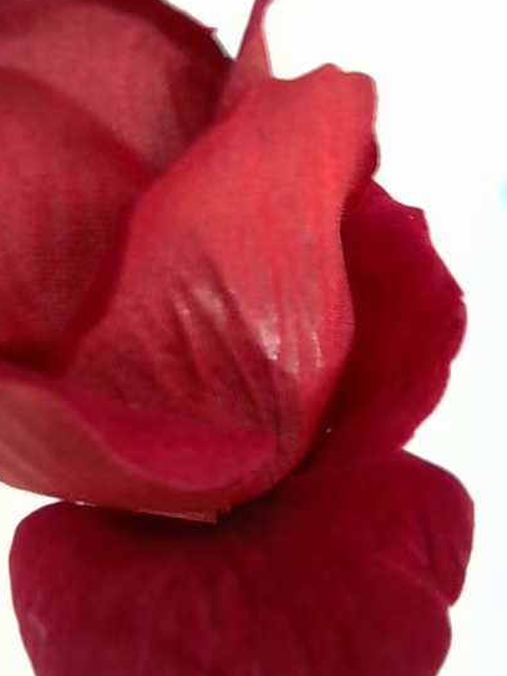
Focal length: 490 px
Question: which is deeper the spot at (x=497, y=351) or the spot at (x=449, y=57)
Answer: spot at (x=497, y=351)

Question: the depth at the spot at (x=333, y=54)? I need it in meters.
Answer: 0.207

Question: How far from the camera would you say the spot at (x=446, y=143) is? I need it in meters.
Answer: 0.241

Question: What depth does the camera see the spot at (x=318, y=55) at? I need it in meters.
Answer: 0.205

